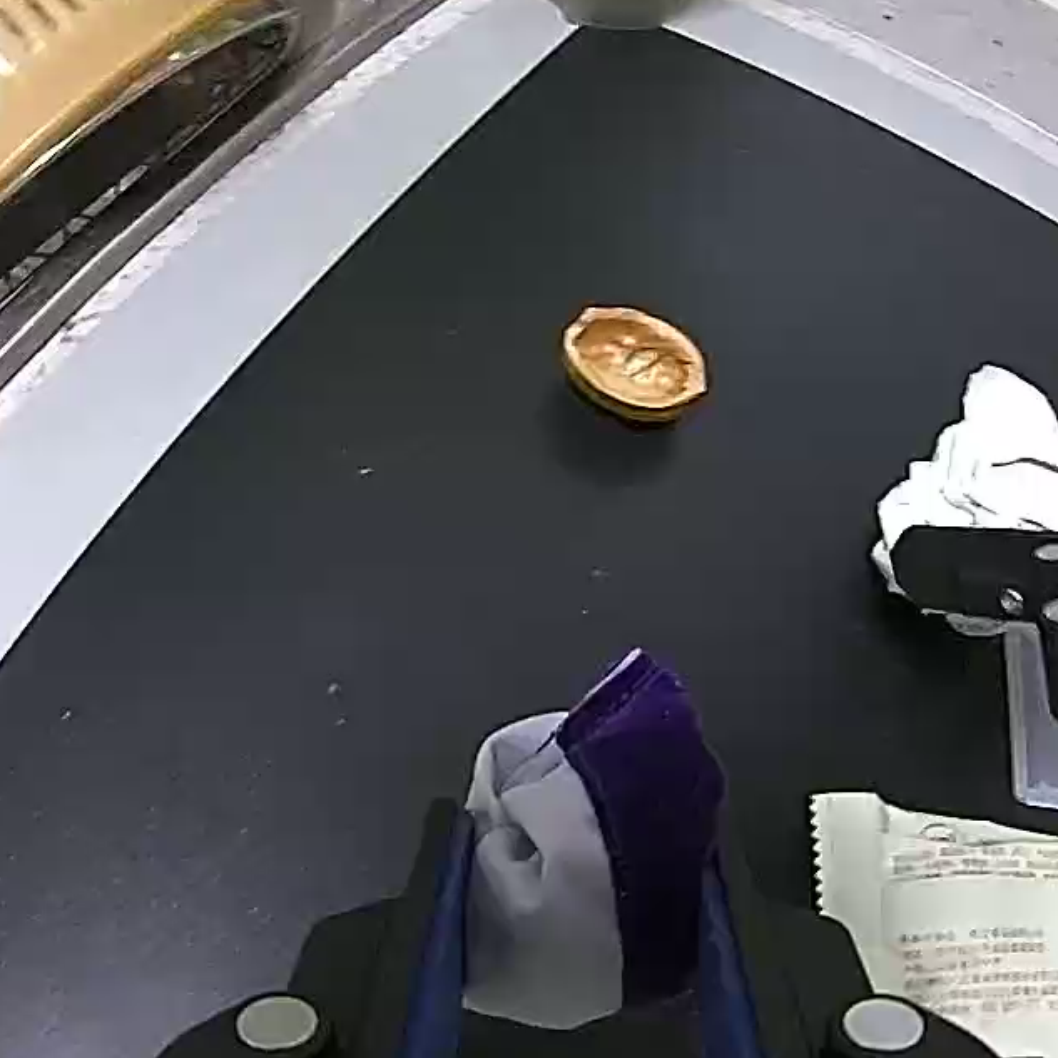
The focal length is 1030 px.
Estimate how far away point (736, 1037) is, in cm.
8.1
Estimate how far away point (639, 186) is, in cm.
32.0
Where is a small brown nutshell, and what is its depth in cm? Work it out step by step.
Position in the image: (629, 360)
Edge pixels: (567, 330), (700, 397)
Span in pixels = √((700 - 567)² + (397 - 330)²) = 149 px
Real span ≈ 3.9 cm
Distance from the camera = focal length · real span / span in pixels = 1030 · 3.9 / 149 = 27.0 cm
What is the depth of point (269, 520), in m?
0.236
